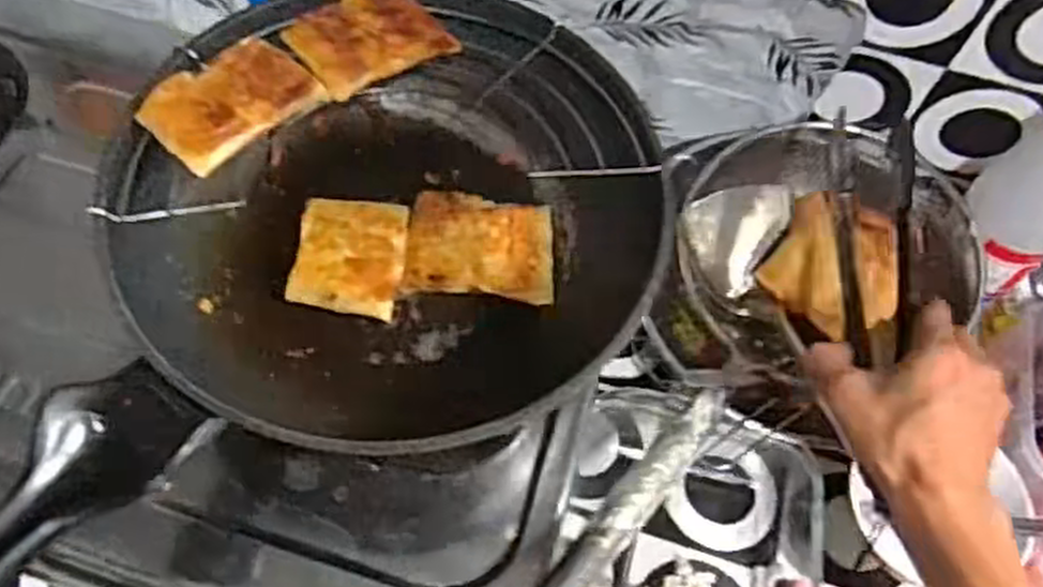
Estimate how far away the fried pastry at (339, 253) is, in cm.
52.7
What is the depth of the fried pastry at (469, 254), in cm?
53.5
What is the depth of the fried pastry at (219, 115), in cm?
48.2
